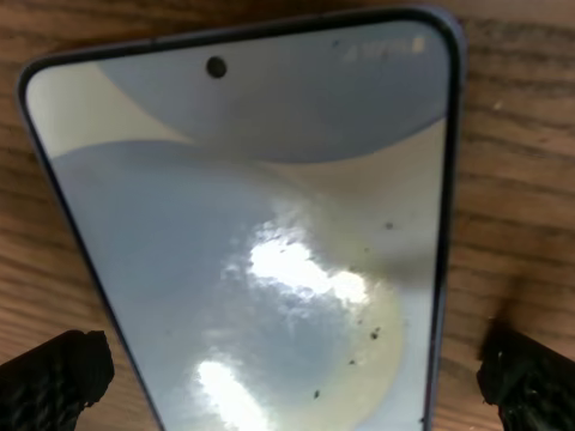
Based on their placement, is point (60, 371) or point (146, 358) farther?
point (146, 358)

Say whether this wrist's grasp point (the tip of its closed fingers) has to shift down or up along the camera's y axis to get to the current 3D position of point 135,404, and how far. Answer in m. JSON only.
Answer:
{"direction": "down", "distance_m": 0.025}

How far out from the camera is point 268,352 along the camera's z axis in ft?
0.331

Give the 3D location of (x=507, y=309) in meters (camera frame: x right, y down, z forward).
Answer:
(0.051, 0.022, 0.091)

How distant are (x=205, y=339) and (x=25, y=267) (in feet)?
0.160

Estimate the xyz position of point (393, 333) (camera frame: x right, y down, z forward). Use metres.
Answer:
(0.026, 0.029, 0.095)

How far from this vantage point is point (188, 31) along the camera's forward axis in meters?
0.067

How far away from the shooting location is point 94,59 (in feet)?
0.229

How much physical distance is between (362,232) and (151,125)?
48mm

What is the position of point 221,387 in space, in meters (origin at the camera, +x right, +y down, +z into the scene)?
(-0.019, 0.048, 0.108)

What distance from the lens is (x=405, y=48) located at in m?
0.066

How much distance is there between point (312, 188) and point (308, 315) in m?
0.033

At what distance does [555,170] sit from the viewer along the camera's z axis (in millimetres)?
75

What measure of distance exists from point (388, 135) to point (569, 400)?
0.058 metres

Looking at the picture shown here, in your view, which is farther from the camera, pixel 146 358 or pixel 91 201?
pixel 146 358

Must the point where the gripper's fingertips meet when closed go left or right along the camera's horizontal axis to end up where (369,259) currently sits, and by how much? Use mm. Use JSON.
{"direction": "right", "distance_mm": 21}

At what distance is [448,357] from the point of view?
0.329 ft

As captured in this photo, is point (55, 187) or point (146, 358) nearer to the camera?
point (55, 187)

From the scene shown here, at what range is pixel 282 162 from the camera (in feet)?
0.250

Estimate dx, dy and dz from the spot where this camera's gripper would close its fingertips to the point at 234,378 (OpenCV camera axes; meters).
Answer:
(-0.012, 0.011, 0.011)

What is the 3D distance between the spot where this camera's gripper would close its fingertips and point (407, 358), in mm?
34

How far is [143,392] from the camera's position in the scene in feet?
0.380

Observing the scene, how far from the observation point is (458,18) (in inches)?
2.50

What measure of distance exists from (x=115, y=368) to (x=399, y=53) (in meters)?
0.110

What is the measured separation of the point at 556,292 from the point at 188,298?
3.34 inches
